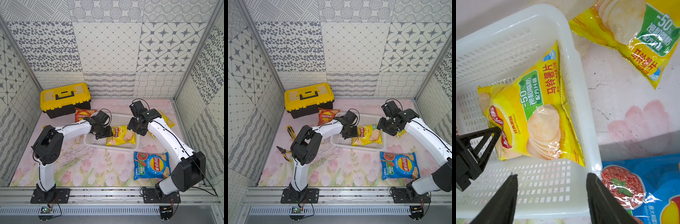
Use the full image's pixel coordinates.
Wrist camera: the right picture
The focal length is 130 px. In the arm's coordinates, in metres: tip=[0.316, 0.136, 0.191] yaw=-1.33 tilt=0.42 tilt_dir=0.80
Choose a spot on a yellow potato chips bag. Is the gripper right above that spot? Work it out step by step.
Yellow potato chips bag: pixel (534, 116)
Where the gripper would land: (565, 143)
Error right in the image ≈ -0.046 m
Error up in the image ≈ 0.032 m
Image right, in the arm's axes = (cos(yaw), sin(yaw)) = (cos(-1.33), sin(-1.33)) = (0.238, -0.971)
Image up, in the arm's axes = (-sin(yaw), cos(yaw)) = (0.971, 0.238)
Move = error right × image right + error up × image up = -0.046 × (0.238, -0.971) + 0.032 × (0.971, 0.238) = (0.020, 0.052) m
Target = tip + move = (0.316, 0.136) + (0.020, 0.052) = (0.336, 0.188) m
Length of the move = √(0.020² + 0.052²) = 0.056 m
Lined up (within 0.02 m)? 0.056 ≥ 0.02, so no
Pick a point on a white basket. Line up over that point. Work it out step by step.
White basket: pixel (489, 48)
Where the gripper would land: (565, 143)
Error right in the image ≈ -0.120 m
Error up in the image ≈ 0.126 m
Image right, in the arm's axes = (cos(yaw), sin(yaw)) = (cos(-1.33), sin(-1.33)) = (0.238, -0.971)
Image up, in the arm's axes = (-sin(yaw), cos(yaw)) = (0.971, 0.238)
Move = error right × image right + error up × image up = -0.120 × (0.238, -0.971) + 0.126 × (0.971, 0.238) = (0.094, 0.147) m
Target = tip + move = (0.316, 0.136) + (0.094, 0.147) = (0.410, 0.283) m
Length of the move = √(0.094² + 0.147²) = 0.174 m
Lined up before the move (within 0.02 m)? 0.174 ≥ 0.02, so no
